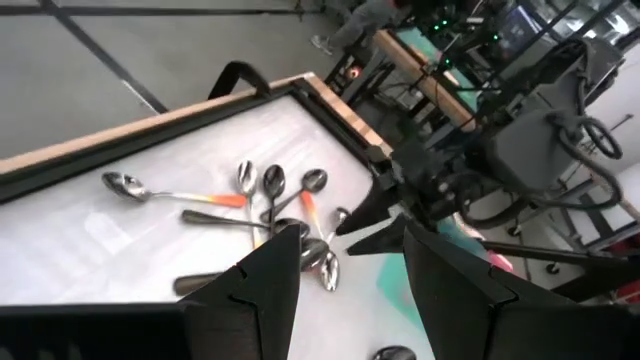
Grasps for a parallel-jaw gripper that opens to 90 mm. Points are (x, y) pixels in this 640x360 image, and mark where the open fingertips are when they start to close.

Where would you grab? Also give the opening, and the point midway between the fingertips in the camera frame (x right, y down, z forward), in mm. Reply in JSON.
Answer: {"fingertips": [[303, 169], [327, 191]], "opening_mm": 58, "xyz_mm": [-14, -5, 571]}

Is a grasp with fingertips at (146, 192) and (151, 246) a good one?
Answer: No

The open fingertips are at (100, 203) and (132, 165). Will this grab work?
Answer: Yes

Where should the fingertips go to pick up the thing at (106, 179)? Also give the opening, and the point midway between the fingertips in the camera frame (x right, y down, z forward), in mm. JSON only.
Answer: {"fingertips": [[121, 164], [123, 215]], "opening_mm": 68, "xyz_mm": [-220, 6, 352]}

